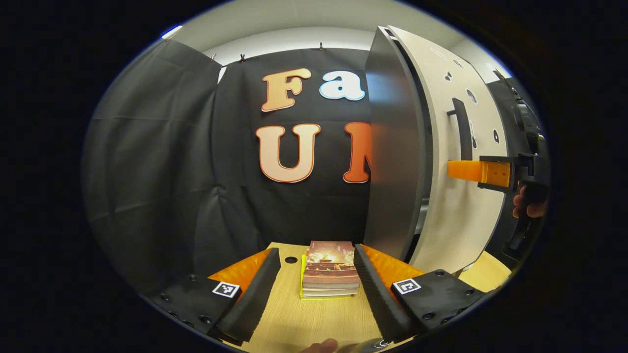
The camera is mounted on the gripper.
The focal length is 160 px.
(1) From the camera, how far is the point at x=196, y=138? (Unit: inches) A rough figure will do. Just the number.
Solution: 25
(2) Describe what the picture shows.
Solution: A fisheye view shows a gripper with black and orange fingers around a stack of books on a wooden surface, with large decorative letters on a black curtain behind and an open cabinet door on the right.
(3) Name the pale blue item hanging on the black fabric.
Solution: A letter "a"
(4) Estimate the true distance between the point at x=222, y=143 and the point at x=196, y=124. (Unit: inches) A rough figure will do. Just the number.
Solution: 8
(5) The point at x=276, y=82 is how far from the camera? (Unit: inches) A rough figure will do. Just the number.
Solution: 30
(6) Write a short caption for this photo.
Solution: A gripper's jaws frame a stack of books in front of a black curtain with colourful letters.
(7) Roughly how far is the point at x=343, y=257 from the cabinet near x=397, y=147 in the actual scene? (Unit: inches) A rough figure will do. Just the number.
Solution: 17
